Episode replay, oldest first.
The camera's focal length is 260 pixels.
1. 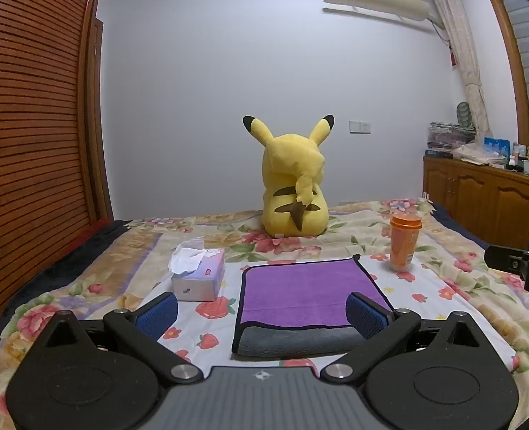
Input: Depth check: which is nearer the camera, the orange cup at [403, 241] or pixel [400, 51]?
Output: Looks like the orange cup at [403, 241].
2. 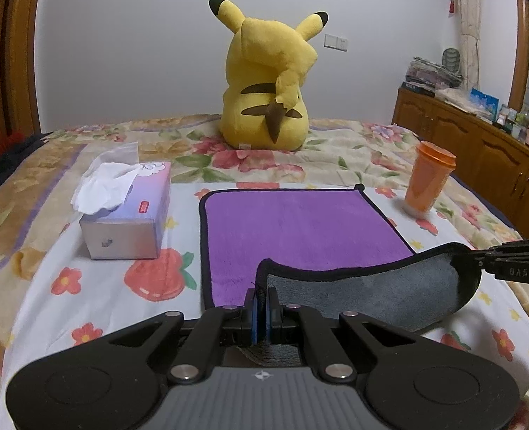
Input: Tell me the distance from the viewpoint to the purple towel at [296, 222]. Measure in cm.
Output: 38 centimeters or so.
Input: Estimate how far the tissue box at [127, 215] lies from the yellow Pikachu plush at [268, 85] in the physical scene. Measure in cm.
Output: Around 50 centimeters, point to point.
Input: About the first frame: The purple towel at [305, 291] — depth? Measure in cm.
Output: Depth: 54 centimeters.
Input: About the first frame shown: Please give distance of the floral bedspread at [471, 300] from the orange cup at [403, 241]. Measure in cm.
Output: Best guess: 23 centimeters.
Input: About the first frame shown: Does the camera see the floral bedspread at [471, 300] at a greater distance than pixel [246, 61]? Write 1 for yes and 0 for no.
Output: 0
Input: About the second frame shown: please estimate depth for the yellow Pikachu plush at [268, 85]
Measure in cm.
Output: The depth is 60 centimeters.
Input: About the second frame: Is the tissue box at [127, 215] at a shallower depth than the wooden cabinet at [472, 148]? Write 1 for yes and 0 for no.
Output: 1
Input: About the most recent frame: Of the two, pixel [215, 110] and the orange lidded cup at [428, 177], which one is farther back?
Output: It would be pixel [215, 110].
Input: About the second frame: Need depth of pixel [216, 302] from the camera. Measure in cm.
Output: Roughly 24 centimeters from the viewpoint.
